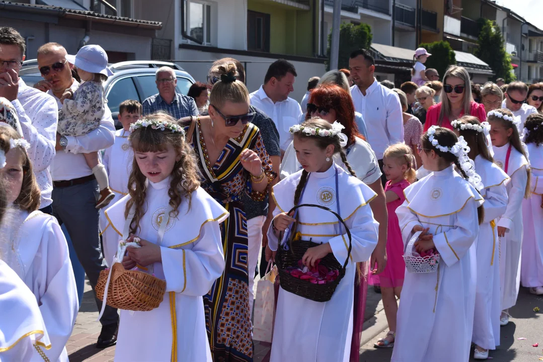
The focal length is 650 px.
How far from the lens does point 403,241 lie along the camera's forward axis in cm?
531

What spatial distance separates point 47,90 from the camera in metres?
5.16

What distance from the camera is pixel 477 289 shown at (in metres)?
5.68

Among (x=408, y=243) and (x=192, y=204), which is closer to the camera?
(x=192, y=204)

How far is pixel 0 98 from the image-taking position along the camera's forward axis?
11.5ft

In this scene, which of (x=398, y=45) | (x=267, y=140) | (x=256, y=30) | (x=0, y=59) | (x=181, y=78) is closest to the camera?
(x=0, y=59)

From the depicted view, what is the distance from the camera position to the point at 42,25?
543 inches

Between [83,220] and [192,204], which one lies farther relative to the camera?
[83,220]

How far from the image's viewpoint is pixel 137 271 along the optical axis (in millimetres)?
3047

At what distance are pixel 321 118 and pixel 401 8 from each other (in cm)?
3654

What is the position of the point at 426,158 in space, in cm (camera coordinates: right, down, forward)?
(122, -18, 510)

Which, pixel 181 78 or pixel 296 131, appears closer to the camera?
pixel 296 131

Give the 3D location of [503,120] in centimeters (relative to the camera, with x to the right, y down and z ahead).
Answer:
(239, -62, 666)

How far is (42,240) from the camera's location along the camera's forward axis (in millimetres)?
2873

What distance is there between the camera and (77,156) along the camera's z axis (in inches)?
203

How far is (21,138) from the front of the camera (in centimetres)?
318

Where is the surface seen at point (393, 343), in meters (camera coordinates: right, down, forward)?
(1.07, 1.43, 5.68)

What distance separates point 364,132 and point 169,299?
2.74 m

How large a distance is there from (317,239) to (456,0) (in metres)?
50.7

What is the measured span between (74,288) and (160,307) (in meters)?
0.53

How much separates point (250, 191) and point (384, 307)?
2.08 metres

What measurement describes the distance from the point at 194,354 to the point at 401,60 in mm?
31339

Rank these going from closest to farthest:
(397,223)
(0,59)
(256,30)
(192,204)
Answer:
(192,204) → (0,59) → (397,223) → (256,30)
